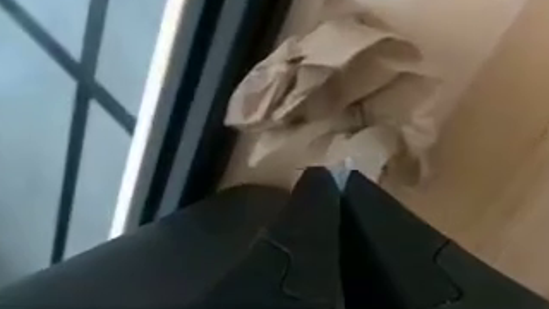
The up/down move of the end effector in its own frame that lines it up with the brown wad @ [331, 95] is 0.5 inches up.
